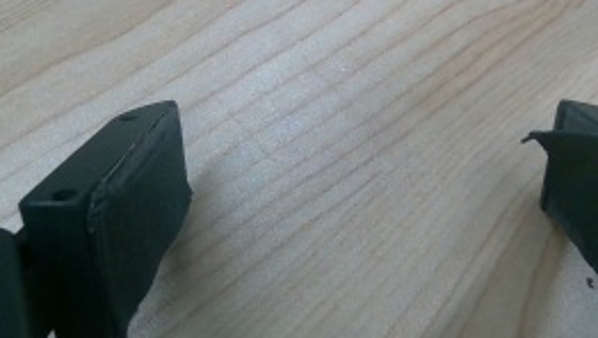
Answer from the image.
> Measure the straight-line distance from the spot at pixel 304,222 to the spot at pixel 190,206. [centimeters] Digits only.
2.5
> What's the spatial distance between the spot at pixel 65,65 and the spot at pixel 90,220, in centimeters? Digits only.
7.1
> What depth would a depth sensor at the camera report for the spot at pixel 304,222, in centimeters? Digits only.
10.6
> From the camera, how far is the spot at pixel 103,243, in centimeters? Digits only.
6.9
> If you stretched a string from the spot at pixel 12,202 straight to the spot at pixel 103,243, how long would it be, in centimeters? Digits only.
5.5
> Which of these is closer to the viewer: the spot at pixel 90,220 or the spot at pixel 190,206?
spot at pixel 90,220
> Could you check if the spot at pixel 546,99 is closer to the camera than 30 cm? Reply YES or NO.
YES
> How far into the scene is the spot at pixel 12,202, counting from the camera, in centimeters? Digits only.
11.1
